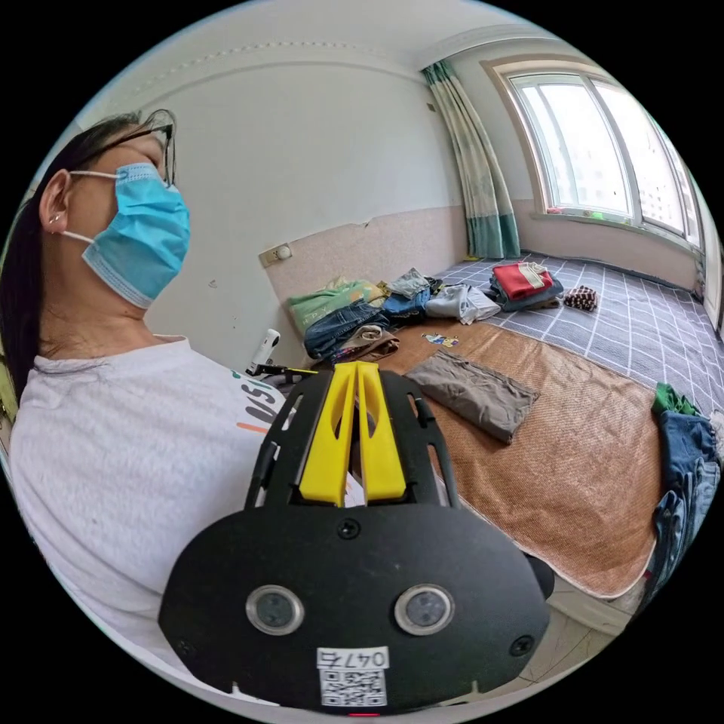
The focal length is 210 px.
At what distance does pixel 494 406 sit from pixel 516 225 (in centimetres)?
254.2

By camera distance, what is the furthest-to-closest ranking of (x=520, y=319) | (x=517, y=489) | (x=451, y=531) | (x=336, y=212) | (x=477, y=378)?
(x=336, y=212) > (x=520, y=319) > (x=477, y=378) > (x=517, y=489) > (x=451, y=531)

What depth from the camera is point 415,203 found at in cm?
184.2

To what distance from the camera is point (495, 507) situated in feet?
1.46

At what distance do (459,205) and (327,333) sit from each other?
2572 millimetres

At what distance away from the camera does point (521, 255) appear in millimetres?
2014

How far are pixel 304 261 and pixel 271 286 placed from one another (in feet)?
1.12

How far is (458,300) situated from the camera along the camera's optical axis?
4.030 ft

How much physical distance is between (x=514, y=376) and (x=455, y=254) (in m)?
2.27

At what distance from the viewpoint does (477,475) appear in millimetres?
542

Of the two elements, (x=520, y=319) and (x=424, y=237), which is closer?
(x=520, y=319)

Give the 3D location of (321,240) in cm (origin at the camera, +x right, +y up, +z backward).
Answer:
(-37.0, 110.2, -160.7)

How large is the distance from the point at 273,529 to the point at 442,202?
296.1 centimetres

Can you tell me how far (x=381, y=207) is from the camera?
5.621ft

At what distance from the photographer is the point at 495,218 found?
1.85 metres

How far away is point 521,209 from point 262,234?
2874 mm

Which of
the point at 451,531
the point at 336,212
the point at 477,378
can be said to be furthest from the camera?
the point at 336,212

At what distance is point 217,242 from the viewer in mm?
1221

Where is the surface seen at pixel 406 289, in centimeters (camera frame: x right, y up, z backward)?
(30.2, 58.2, -145.4)

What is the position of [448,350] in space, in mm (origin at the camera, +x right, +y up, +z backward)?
(437, 104, -1063)

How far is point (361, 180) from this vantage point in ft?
4.94

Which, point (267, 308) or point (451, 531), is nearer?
point (451, 531)

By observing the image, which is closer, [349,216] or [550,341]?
[550,341]
